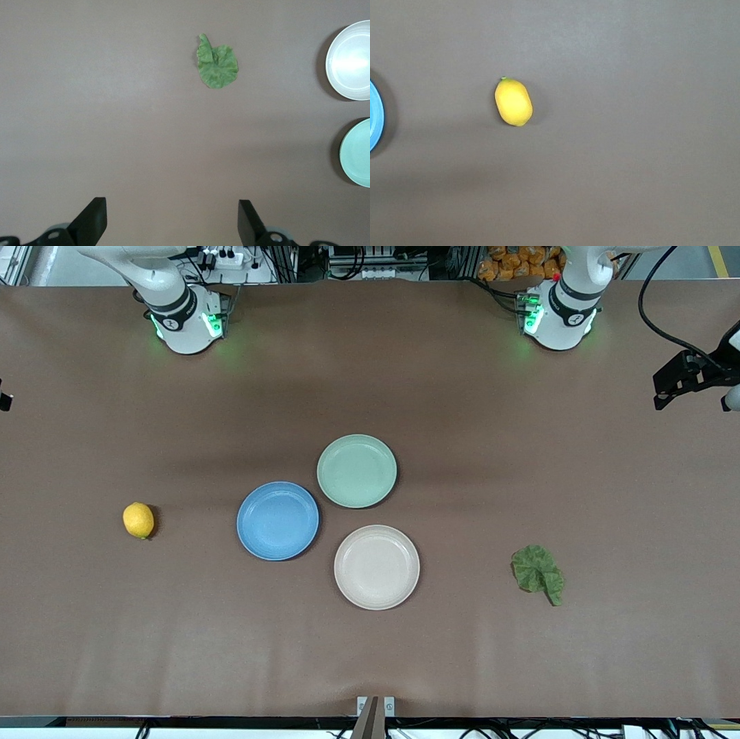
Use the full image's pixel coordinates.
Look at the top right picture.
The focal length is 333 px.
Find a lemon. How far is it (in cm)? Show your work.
Pixel: (513, 102)
Edge pixels: (504, 77), (522, 126)
Span in the image = √((522 − 504)² + (126 − 77)²) = 52 px
Real span ≈ 9.4 cm
Distance from the camera = focal length × real span ÷ span in the image = 333 × 9.4 ÷ 52 = 60.2 cm
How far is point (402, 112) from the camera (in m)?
0.641
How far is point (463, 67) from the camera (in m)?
0.621
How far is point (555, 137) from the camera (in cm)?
64.1
